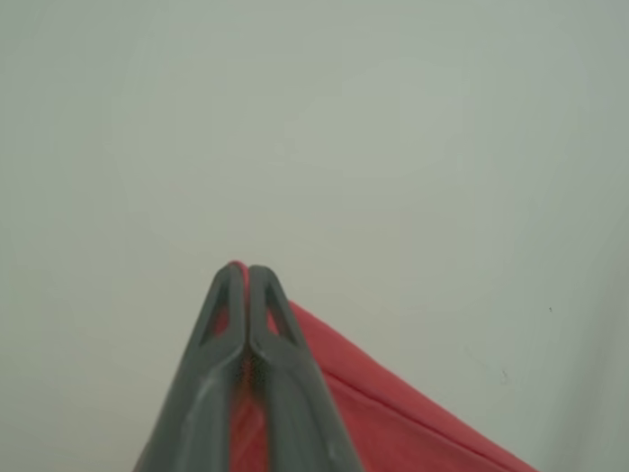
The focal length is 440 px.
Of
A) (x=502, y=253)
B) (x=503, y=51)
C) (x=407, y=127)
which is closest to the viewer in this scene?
(x=407, y=127)

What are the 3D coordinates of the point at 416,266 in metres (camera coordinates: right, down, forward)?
(0.109, 0.034, 0.503)

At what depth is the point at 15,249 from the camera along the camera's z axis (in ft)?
0.81

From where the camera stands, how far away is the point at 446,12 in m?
0.44

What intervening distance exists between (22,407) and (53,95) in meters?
0.20

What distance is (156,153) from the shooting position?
286 millimetres

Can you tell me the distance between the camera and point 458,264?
0.54 metres

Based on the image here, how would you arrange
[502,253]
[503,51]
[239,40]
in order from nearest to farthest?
1. [239,40]
2. [503,51]
3. [502,253]

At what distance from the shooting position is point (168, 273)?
29.9 cm

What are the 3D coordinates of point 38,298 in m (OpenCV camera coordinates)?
(-0.176, 0.040, 0.252)

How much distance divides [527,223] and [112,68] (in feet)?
1.68

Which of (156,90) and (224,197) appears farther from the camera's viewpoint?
(224,197)

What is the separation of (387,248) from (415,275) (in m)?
0.06

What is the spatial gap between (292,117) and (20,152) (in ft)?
0.63

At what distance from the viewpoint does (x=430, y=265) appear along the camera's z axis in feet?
1.70

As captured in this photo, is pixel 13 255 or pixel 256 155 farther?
pixel 256 155

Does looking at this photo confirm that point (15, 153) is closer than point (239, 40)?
Yes

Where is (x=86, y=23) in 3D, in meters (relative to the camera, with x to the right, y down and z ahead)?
(-0.142, -0.136, 0.261)

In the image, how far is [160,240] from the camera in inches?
11.57

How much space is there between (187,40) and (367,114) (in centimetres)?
15.3

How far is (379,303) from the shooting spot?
0.48 meters

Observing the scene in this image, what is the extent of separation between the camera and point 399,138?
1.299ft

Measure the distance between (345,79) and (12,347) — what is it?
0.31 m
